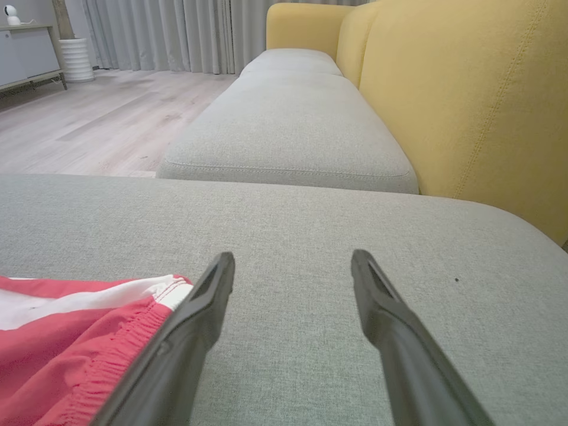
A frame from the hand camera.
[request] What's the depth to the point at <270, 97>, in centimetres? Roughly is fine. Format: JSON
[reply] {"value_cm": 92}
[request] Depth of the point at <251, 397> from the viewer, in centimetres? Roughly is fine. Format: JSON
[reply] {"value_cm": 18}
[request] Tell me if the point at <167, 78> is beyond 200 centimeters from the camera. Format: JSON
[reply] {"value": true}
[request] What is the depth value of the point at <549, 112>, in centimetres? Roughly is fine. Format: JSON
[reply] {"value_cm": 45}
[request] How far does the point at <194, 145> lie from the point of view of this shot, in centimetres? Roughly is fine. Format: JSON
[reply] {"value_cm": 63}
